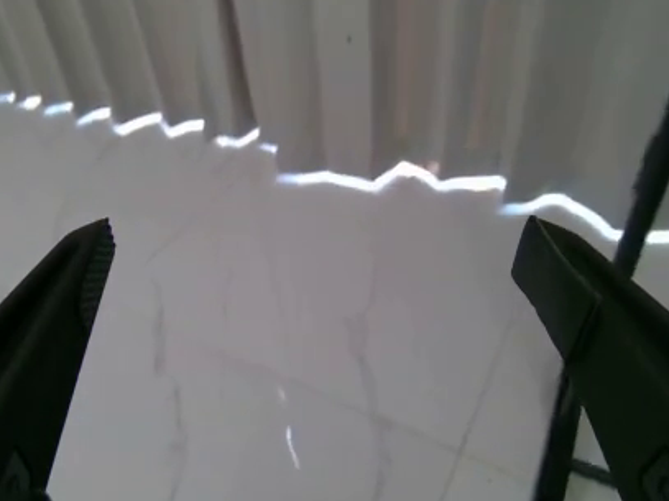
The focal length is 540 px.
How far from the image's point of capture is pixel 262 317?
1.037 m

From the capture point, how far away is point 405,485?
0.794m

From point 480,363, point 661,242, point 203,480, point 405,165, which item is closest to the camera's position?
point 203,480

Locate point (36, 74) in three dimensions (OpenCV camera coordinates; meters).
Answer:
(-0.989, -0.587, 1.663)

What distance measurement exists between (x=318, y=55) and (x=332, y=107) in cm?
12.7

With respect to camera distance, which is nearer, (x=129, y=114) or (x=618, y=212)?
(x=618, y=212)

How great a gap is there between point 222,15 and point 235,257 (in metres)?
0.618

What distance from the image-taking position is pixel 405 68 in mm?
1213

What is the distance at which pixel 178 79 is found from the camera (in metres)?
1.491

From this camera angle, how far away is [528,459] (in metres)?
0.825

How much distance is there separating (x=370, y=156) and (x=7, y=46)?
127.1cm

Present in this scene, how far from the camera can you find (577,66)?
3.546 feet

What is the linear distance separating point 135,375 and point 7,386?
884mm

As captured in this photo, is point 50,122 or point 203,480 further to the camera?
point 50,122

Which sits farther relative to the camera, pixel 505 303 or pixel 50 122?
pixel 50 122

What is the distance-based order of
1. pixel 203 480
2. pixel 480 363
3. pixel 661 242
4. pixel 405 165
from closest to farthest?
pixel 203 480 < pixel 480 363 < pixel 661 242 < pixel 405 165

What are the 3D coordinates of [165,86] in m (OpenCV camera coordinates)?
(-0.493, -0.479, 1.504)

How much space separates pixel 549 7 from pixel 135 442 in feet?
3.472

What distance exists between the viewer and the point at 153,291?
1.082 meters

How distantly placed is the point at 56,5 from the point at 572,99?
1.377 meters

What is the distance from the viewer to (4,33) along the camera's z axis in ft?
5.208

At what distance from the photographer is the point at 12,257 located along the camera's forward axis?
1.152 m

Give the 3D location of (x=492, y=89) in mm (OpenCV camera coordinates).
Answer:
(331, -342, 1175)
